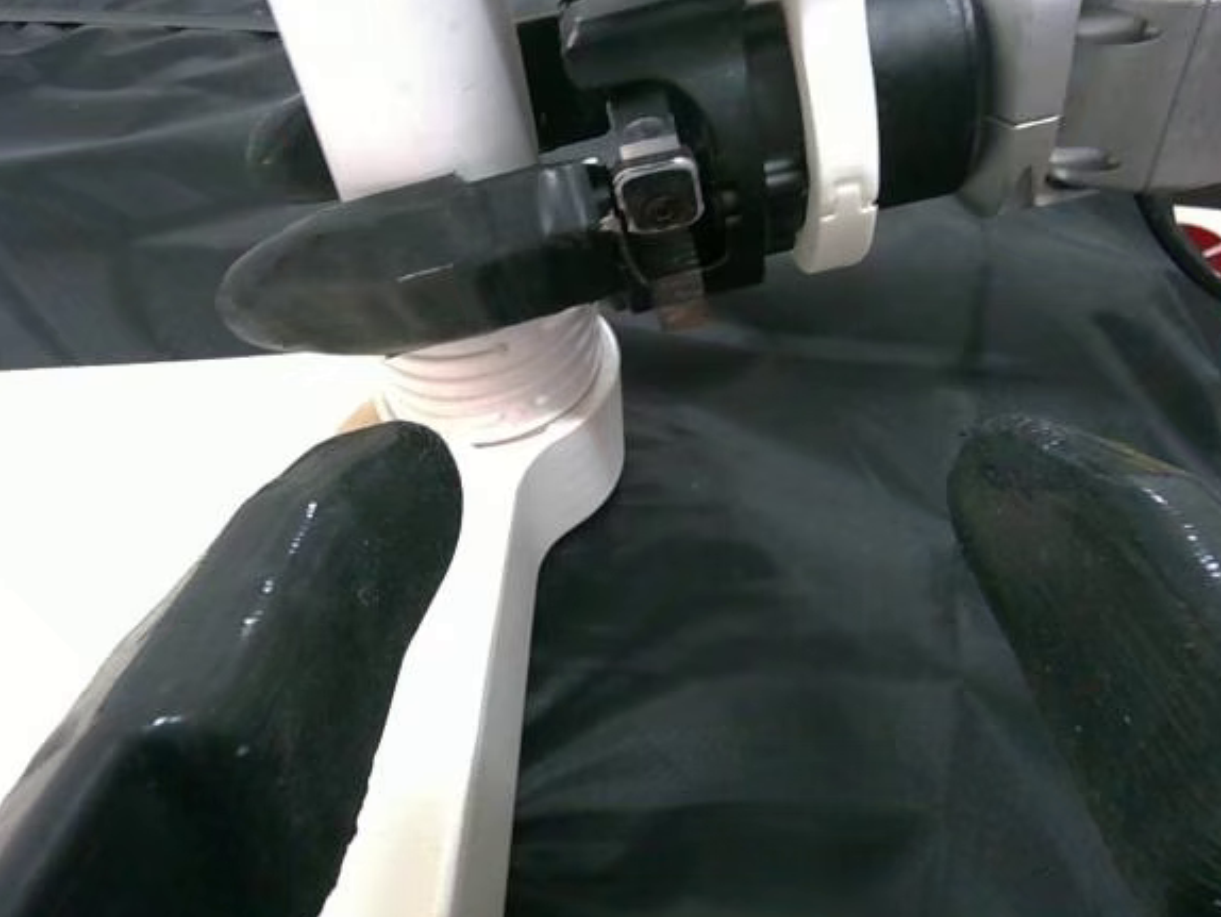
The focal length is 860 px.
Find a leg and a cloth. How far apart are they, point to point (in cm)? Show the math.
Leg: at (403, 37), depth ~ 13.4 cm
Cloth: at (796, 611), depth ~ 21.8 cm
Difference across the image ~ 13.4 cm
Depth difference = 21.8 - 13.4 = 8.4 cm
Distance = sqrt(difference across the image**2 + depth difference**2) = sqrt(13.4**2 + 8.4**2) = 15.8 cm
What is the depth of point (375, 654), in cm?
7.6
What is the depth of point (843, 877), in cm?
17.7
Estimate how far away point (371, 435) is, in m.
0.09
